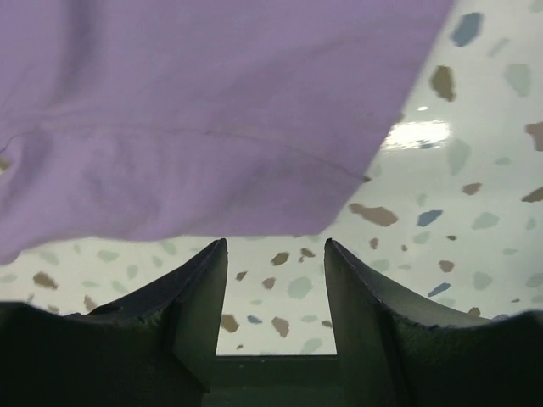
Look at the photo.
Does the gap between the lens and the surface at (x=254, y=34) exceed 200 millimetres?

no

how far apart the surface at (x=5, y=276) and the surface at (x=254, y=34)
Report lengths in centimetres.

26.4 centimetres

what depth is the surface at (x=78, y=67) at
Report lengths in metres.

0.186 metres

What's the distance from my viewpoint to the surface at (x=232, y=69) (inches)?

7.1 inches

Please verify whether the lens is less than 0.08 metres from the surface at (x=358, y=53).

no

